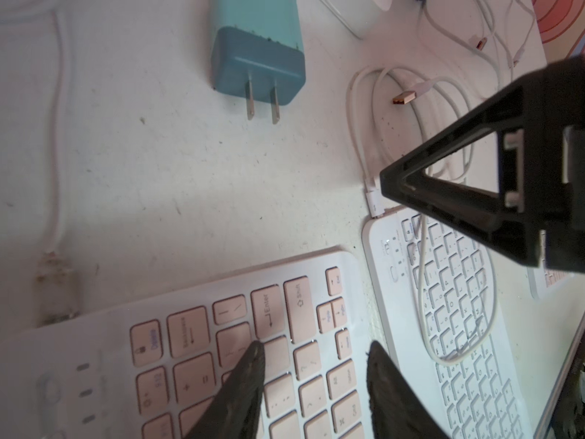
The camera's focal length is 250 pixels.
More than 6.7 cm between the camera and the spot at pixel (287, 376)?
Yes

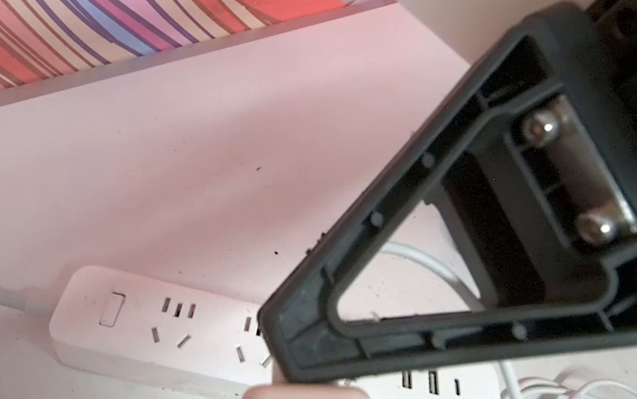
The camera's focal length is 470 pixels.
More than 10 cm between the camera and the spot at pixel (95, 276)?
Yes

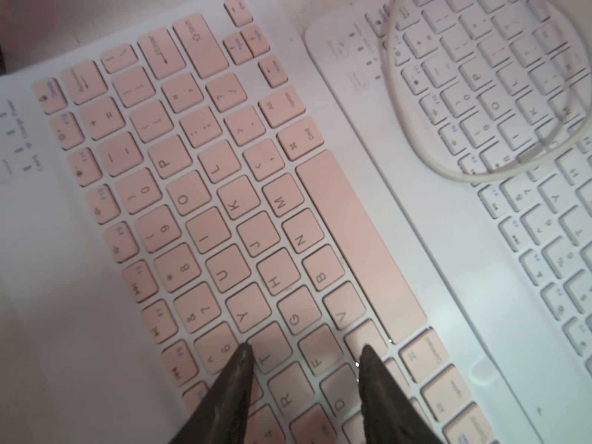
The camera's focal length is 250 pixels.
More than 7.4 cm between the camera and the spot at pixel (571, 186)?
Yes

